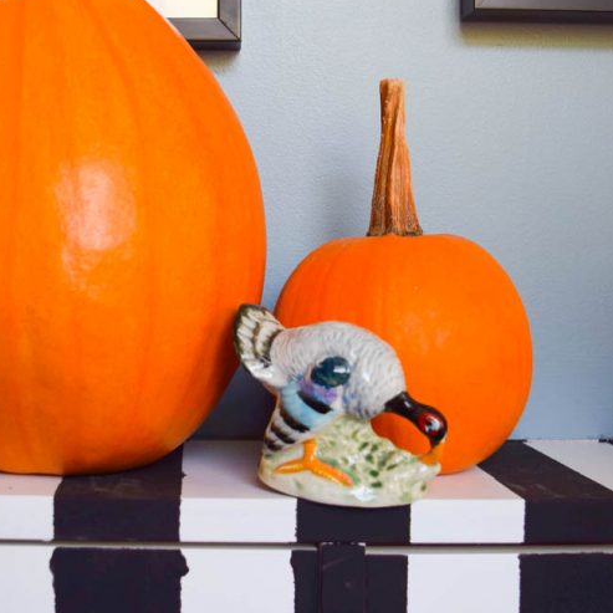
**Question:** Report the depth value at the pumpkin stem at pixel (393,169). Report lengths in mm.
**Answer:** 685 mm

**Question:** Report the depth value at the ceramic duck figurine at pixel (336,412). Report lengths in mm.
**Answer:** 569 mm

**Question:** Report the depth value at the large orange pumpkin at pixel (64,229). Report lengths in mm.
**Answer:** 563 mm

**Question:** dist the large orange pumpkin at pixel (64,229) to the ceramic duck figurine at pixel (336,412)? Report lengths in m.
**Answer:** 0.184 m

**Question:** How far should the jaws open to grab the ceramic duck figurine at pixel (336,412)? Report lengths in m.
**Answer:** 0.101 m

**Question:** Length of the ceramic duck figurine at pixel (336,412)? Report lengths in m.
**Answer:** 0.142 m

